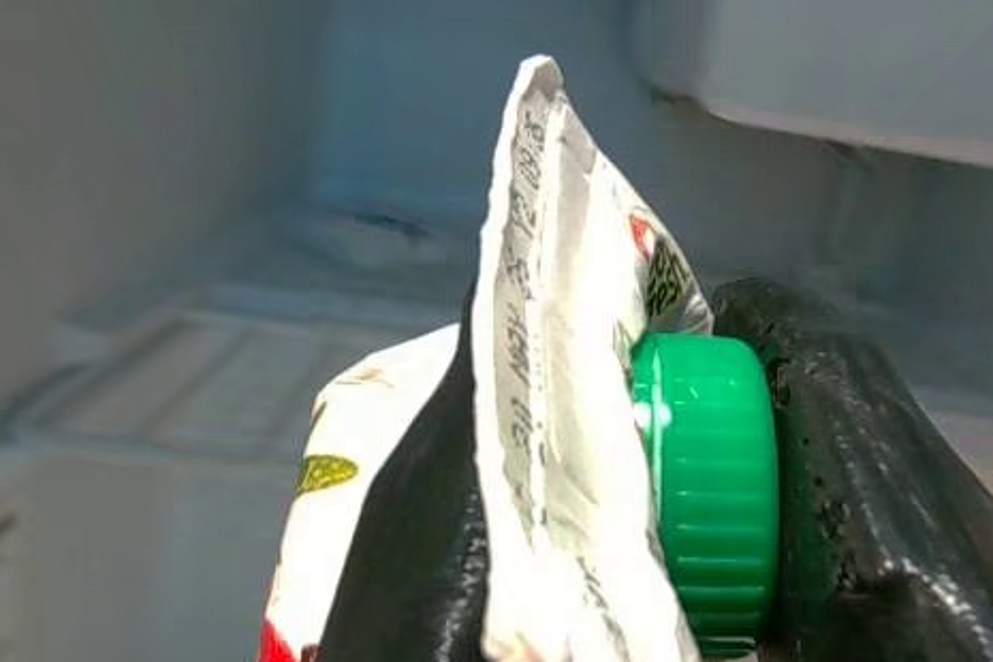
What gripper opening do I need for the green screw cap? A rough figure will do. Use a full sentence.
Width-wise, the green screw cap comes in at 1 cm.

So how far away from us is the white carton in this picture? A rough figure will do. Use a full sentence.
The distance from the camera to the white carton comes out to 7 cm.

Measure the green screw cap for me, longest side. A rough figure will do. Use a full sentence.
The estimate for the length of the green screw cap is 3 cm.

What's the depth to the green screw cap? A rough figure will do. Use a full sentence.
The green screw cap appears at a camera distance of 7 cm.

